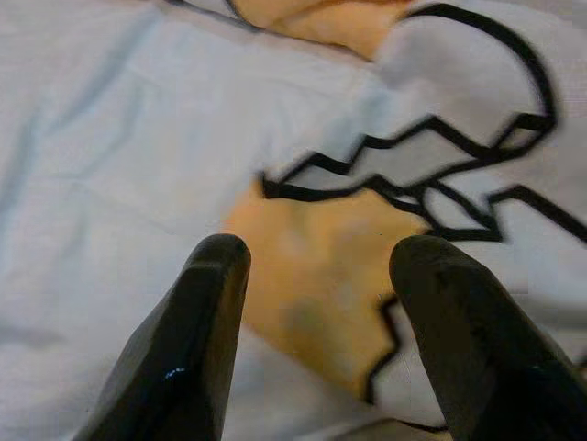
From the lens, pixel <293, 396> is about 16.3 centimetres away.
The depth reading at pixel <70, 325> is 16.7 centimetres.
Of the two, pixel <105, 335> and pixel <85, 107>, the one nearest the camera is pixel <105, 335>.
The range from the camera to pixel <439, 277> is 7.8 centimetres.
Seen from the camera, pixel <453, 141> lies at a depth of 16.2 centimetres.
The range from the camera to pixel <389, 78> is 17.6 centimetres.
